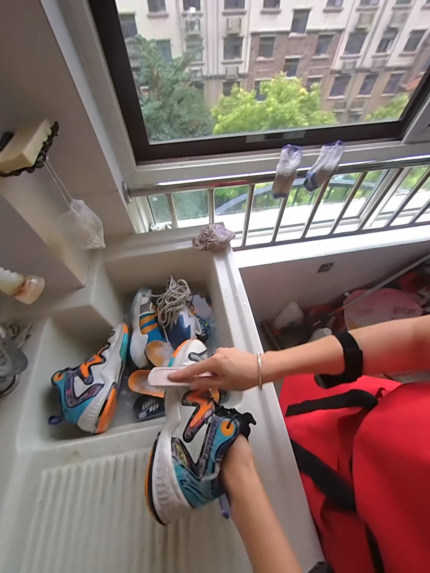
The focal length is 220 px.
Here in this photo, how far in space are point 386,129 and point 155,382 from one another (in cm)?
115.9

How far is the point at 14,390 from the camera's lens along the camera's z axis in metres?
0.470

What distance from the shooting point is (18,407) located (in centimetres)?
47.0

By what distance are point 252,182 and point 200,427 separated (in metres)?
0.706

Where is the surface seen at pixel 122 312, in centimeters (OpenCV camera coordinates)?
(-29.9, 8.6, 70.8)

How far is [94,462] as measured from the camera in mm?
398

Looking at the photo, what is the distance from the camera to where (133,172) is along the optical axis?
67.2 centimetres

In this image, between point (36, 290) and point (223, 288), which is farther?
point (223, 288)

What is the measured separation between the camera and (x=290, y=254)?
41.28 inches

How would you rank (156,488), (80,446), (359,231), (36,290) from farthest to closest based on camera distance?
(359,231) → (80,446) → (36,290) → (156,488)

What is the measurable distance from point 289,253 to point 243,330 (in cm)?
65.9

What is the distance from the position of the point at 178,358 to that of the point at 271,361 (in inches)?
6.67

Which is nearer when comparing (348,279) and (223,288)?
(223,288)

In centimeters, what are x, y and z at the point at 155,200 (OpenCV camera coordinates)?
(-23.3, -34.0, 85.6)

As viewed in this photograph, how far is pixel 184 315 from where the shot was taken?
0.642 metres

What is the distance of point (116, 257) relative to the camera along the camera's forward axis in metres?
0.659

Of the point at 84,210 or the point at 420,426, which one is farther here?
the point at 84,210

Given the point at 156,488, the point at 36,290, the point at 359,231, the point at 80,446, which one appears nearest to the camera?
the point at 156,488

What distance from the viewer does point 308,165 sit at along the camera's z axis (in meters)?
0.742

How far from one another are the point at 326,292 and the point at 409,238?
0.517 metres

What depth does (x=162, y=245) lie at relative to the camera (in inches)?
27.17

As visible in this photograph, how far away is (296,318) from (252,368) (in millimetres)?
1231

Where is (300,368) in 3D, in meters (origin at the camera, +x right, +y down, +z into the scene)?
(0.126, 0.121, 0.321)
